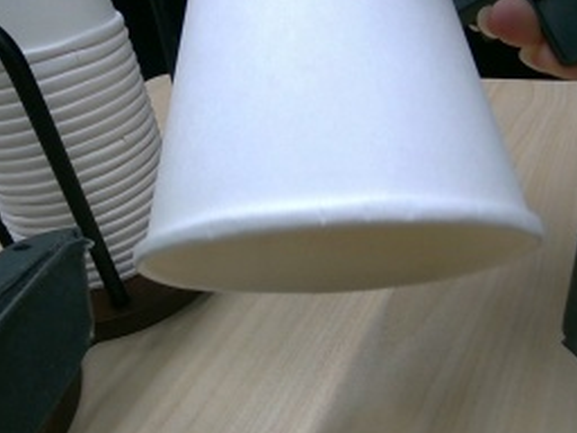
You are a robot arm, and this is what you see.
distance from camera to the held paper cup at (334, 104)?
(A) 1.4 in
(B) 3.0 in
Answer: (B) 3.0 in
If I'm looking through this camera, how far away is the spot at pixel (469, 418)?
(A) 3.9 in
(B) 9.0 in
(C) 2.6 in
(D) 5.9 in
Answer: (D) 5.9 in
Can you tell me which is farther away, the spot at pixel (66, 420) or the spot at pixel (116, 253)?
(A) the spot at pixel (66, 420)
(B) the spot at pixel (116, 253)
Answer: (B) the spot at pixel (116, 253)
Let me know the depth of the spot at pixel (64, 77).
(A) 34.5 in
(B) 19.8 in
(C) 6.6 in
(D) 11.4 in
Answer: (C) 6.6 in
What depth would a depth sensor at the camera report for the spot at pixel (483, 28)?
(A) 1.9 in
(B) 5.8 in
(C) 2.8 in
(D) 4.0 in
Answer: (B) 5.8 in
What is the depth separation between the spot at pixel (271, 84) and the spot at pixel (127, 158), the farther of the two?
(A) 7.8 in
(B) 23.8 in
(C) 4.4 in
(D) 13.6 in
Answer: (C) 4.4 in
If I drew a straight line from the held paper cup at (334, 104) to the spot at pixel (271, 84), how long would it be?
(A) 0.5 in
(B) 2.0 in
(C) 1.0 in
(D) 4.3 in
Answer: (A) 0.5 in
